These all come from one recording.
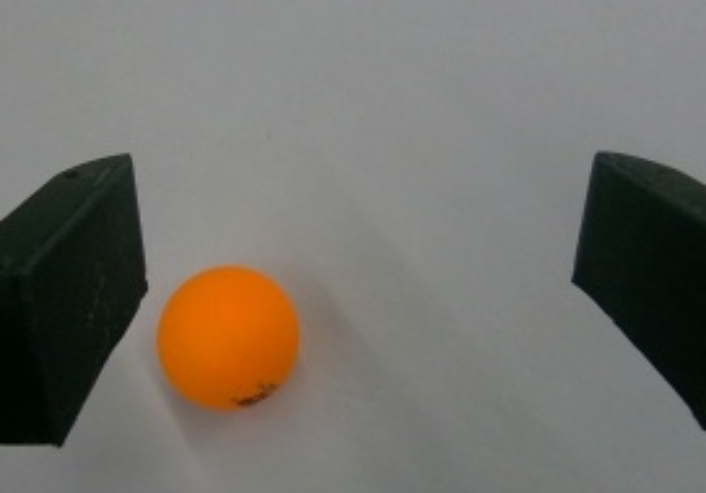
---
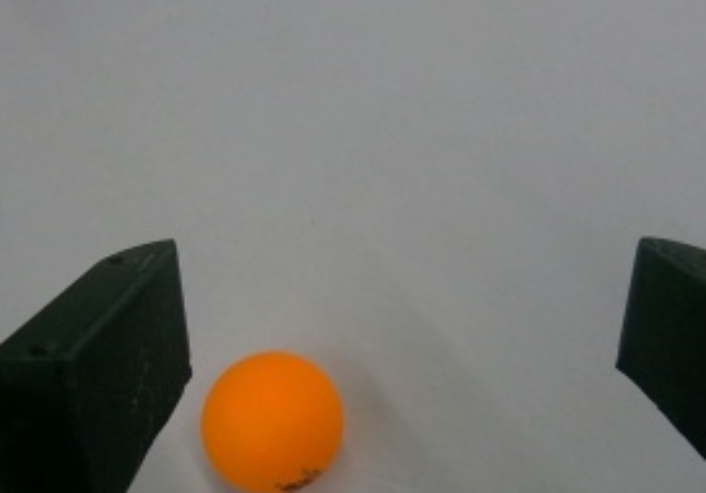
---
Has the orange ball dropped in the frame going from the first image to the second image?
Yes.

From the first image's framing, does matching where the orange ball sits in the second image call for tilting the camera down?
No.

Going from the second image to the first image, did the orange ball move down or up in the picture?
Up.

